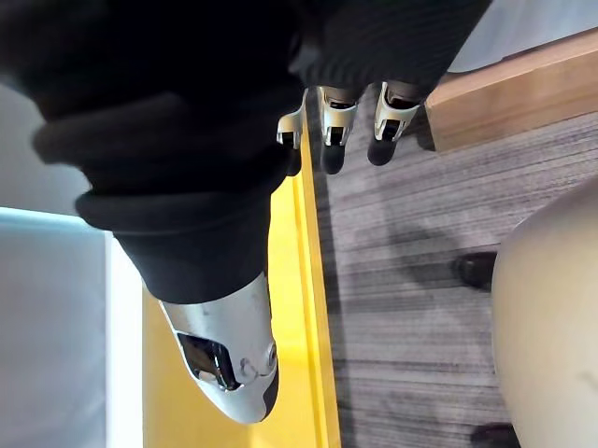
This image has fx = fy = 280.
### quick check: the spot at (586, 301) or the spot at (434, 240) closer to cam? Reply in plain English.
That would be the spot at (586, 301).

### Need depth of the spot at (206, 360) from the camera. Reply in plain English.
It's about 7.6 cm away.

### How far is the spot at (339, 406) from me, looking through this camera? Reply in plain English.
The spot at (339, 406) sits about 64.1 cm away.

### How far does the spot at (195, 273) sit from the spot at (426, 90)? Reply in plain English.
I get 11.0 cm.

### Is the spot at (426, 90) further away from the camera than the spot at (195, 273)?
Yes.

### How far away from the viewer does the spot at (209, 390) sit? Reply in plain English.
Somewhere near 8.2 cm.

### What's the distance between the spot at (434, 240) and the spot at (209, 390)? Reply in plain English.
My estimate is 60.2 cm.

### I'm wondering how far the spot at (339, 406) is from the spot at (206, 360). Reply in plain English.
Just about 68.2 cm.

